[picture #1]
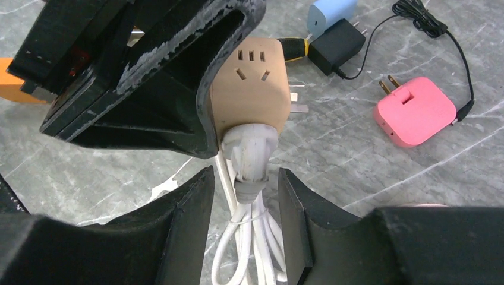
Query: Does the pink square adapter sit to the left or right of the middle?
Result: right
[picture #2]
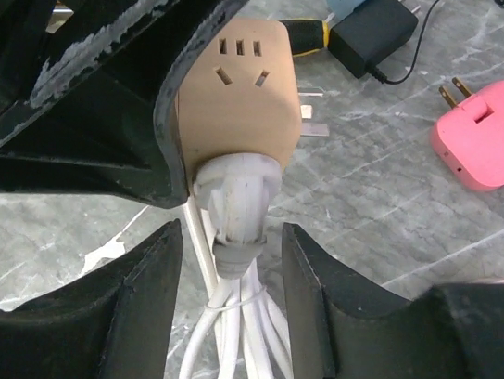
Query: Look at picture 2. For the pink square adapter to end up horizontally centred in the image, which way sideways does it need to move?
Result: left
